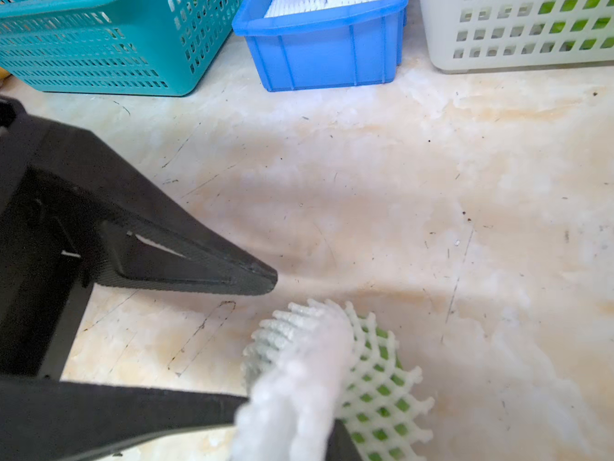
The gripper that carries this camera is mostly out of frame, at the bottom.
**In a straight line, how far is the teal basket at (123, 46) from the fingertips? Spell it out.**
Three hundred thirty-six millimetres

**In a straight line, how far is the white basket at (484, 32) from the fingertips? Spell it out.**
Two hundred sixty-four millimetres

